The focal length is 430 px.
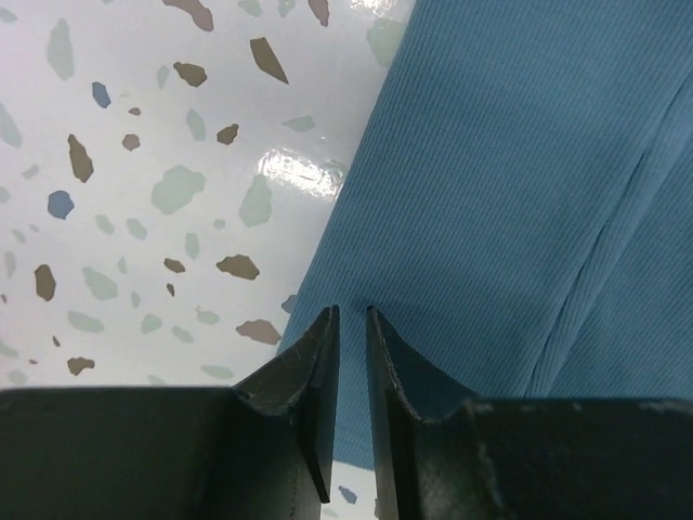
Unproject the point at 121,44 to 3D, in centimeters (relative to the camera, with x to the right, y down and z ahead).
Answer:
(-8.8, -8.3, 15.8)

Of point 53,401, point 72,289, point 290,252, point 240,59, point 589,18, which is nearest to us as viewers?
point 53,401

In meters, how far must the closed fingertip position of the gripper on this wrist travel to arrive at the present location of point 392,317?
0.022

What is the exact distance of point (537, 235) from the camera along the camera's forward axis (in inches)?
5.70

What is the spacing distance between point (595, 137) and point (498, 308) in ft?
0.211

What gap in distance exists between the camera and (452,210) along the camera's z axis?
147mm

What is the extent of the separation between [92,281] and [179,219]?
63 mm

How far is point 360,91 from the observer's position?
14.4 centimetres

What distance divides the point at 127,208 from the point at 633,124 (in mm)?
192

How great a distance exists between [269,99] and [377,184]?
0.050 meters

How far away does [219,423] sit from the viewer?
0.034 m

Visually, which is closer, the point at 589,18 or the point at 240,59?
the point at 589,18

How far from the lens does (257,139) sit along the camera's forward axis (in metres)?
0.159

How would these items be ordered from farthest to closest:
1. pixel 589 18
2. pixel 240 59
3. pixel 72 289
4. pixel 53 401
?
pixel 72 289, pixel 240 59, pixel 589 18, pixel 53 401

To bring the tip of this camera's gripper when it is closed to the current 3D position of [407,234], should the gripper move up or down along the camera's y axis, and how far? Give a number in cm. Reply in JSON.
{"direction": "up", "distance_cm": 2.9}

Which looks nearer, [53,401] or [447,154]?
[53,401]

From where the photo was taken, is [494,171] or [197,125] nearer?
[494,171]

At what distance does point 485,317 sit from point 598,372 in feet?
0.152

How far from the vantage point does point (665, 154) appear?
128mm

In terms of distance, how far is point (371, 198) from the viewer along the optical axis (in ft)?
0.497

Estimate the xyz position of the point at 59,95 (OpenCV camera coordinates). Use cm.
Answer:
(-12.1, -7.0, 17.2)

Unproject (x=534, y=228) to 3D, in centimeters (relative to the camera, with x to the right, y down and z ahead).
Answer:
(6.1, -1.3, 14.4)

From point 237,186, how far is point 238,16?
5.9 cm

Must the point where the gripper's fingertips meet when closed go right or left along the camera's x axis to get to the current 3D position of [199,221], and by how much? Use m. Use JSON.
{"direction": "left", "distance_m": 0.063}

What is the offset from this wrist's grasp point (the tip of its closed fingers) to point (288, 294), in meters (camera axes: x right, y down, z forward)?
(-0.026, -0.006, 0.029)

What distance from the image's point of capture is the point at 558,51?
0.413 feet

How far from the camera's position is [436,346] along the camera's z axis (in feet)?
0.541
